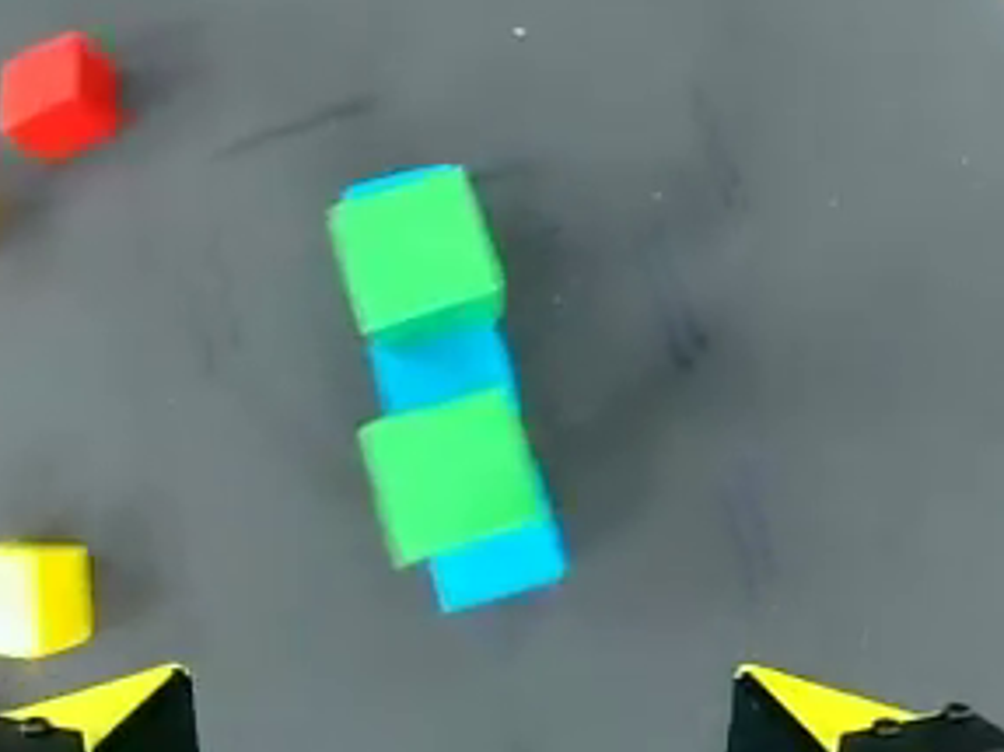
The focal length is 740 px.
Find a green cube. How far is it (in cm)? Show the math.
Position in the image: (453, 470)
Endpoints: (376, 498), (525, 448)
Size in the image = √((525 − 376)² + (498 − 448)²) = 157 px
Actual size ≈ 3.2 cm
Distance from the camera = focal length × actual size / size in the image = 740 × 3.2 / 157 = 15.1 cm
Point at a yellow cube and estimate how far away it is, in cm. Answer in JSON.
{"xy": [19, 592], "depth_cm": 17.4}
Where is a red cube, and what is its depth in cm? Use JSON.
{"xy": [57, 85], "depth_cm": 19.1}
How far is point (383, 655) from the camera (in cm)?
20.1
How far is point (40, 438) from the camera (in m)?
0.209
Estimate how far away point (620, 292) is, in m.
0.211
